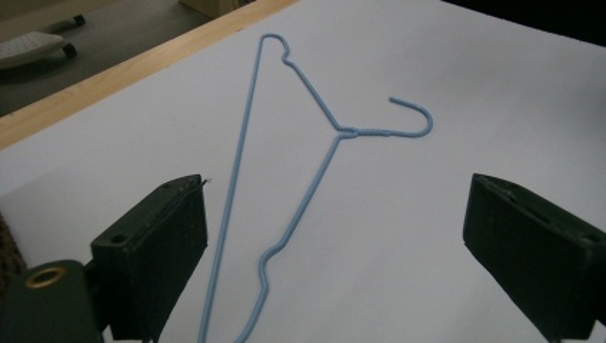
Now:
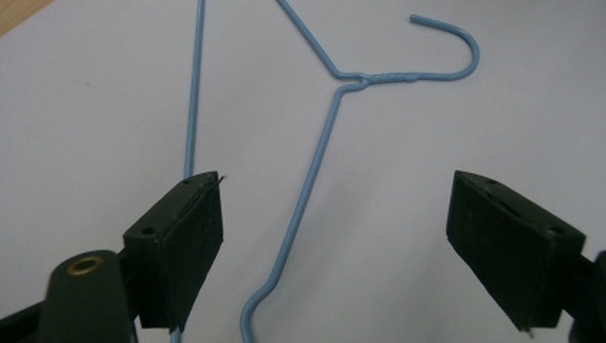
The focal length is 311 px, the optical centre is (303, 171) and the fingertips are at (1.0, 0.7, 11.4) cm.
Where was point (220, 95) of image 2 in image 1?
[260, 134]
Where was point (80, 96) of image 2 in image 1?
[168, 126]
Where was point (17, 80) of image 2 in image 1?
[128, 114]
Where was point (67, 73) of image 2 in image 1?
[161, 112]
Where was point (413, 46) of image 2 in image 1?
[390, 115]
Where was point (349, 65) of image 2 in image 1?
[346, 122]
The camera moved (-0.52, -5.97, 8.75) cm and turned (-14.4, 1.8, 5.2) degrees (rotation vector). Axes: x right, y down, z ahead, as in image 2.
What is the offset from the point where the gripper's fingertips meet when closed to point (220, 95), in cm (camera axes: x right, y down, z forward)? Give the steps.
In image 1: (260, 134)
Lens distortion: small
With the camera's turn undone = (260, 134) rotated by (14.4, -1.8, -5.2) degrees = (240, 55)
Shift in y = 55 - 95 = -40 px
Pixels from centre = 55 - 171 = -116 px
Depth = (focal length × move down - pixels from centre × move ahead) / shift = (311 × (-5.97) - (-116) × 8.75) / (-40) = (-1856.67 - (-1015)) / (-40) = -841.67 / (-40) = 21.0 cm
Right of the camera = (x - centre x) × depth / focal length = (220 - 303) × 21.0 / 311 = -5.6 cm
Down from the camera = (y - centre y) × depth / focal length = (95 - 171) × 21.0 / 311 = -5.1 cm
Offset = (right, down, depth) - fingertips = (-5.6, -5.1, 21.0) - (1.0, 0.7, 11.4) = (-6.6, -5.8, 9.6) cm
Would closing now pinch that exact spot? no
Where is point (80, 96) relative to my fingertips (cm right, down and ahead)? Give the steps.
In image 1: (168, 126)
Lens distortion: small
With the camera's turn undone = (168, 126) rotated by (14.4, -1.8, -5.2) degrees = (139, 55)
Shift in x = 139 - 80 = 59 px
Pixels from centre = 139 - 303 = -164 px
Depth = (focal length × move right - pixels from centre × move ahead) / shift = (311 × (-0.52) - (-164) × 8.75) / 59 = (-161.72 - (-1435)) / 59 = 1273.28 / 59 = 21.6 cm
Right of the camera ≈ -15.6 cm
Down from the camera ≈ -5.3 cm
Offset = (right, down, depth) - fingertips = (-15.6, -5.3, 21.6) - (1.0, 0.7, 11.4) = (-16.6, -6.0, 10.2) cm
Would closing now pinch that exact spot? no
